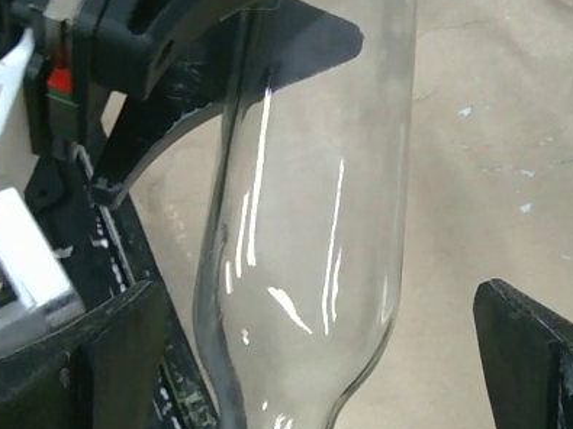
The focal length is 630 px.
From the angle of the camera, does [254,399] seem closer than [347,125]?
Yes

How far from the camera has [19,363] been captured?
96 millimetres

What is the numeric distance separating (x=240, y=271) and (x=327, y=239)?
0.027 metres

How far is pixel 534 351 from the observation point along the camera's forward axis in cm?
10.4

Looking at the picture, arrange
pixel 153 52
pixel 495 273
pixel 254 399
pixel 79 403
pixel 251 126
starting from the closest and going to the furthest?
pixel 79 403
pixel 153 52
pixel 254 399
pixel 251 126
pixel 495 273

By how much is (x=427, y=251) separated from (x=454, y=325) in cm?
4.8

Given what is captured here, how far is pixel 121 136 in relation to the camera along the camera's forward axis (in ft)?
0.711

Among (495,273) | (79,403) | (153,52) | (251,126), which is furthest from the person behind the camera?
(495,273)

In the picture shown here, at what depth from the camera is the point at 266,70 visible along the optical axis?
0.667 ft

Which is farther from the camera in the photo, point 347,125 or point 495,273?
point 495,273

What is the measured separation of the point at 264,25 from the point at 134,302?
0.384 feet

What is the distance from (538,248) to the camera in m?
0.373

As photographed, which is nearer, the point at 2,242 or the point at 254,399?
the point at 2,242

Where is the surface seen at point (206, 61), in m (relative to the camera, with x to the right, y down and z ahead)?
(-0.028, -0.055, 0.229)

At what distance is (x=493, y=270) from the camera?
0.378m

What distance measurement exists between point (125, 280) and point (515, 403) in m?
0.350

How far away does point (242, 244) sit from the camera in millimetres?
184

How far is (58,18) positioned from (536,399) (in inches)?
4.87

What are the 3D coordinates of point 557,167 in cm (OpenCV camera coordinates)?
(16.7, -2.9, 37.7)

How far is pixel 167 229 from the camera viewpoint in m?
0.431

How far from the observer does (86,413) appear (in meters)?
0.101

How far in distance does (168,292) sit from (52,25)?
29.9cm

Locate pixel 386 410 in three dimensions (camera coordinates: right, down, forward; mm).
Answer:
(62, 121, 381)
